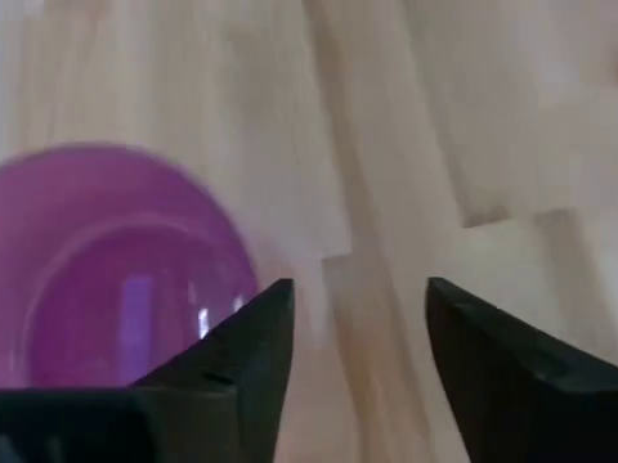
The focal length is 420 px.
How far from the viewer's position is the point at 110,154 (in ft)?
0.594

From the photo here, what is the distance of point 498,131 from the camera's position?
6.64 inches

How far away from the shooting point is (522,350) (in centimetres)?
6.8

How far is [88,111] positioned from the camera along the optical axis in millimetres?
191

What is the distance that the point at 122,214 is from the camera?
170 mm

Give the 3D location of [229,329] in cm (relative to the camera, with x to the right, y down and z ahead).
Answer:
(-1.4, 1.7, 7.5)

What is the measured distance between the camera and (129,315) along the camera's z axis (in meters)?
0.163

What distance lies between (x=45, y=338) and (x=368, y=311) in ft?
0.404

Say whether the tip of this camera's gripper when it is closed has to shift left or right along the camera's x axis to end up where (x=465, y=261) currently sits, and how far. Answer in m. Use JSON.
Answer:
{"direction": "right", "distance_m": 0.045}

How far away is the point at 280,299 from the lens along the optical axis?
0.295ft

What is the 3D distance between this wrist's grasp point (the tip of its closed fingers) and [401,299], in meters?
0.055

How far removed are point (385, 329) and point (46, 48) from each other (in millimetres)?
200

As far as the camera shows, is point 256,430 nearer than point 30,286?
Yes

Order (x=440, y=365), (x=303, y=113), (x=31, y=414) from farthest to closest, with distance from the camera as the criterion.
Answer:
(x=303, y=113), (x=440, y=365), (x=31, y=414)

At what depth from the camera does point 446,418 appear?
0.488ft

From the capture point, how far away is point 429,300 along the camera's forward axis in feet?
0.343

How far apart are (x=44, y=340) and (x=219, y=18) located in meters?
0.155

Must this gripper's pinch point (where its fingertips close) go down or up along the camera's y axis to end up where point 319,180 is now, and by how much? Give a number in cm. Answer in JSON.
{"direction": "up", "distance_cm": 3.9}

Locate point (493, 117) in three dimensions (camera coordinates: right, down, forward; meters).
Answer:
(0.077, -0.047, 0.170)

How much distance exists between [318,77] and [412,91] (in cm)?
4.1

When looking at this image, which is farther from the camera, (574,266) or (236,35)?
(236,35)

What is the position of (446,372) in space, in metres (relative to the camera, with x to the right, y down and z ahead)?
(0.031, 0.032, 0.092)

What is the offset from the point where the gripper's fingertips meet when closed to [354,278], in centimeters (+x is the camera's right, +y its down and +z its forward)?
(0.2, 0.0, 5.5)

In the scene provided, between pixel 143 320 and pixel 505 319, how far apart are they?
13.1cm

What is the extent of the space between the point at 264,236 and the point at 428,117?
8.4cm

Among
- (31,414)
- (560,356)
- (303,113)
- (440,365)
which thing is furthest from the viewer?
(303,113)

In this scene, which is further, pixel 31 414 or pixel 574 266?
pixel 574 266
